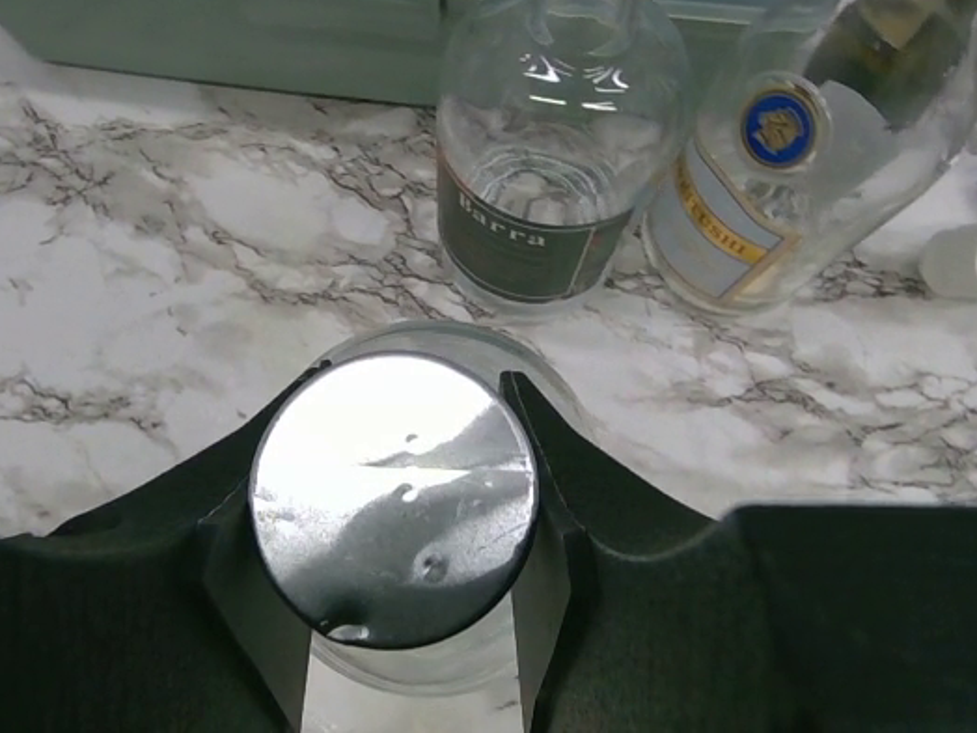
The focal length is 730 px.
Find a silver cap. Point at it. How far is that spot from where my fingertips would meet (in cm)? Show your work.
Where the fingertips would meet: at (416, 387), depth ≈ 14.9 cm
Silver cap: at (392, 485), depth ≈ 8.5 cm
Ahead = object depth − fingertip depth = 8.5 − 14.9 = -6.4 cm
Right of the fingertips ≈ 0.0 cm
Down from the fingertips ≈ 0.3 cm
Distance = √(ahead² + right² + down²) = √((-6.4)² + 0.0² + 0.3²) = 6.4 cm
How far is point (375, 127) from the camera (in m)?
0.412
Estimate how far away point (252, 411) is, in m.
0.352
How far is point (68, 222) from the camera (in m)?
0.388
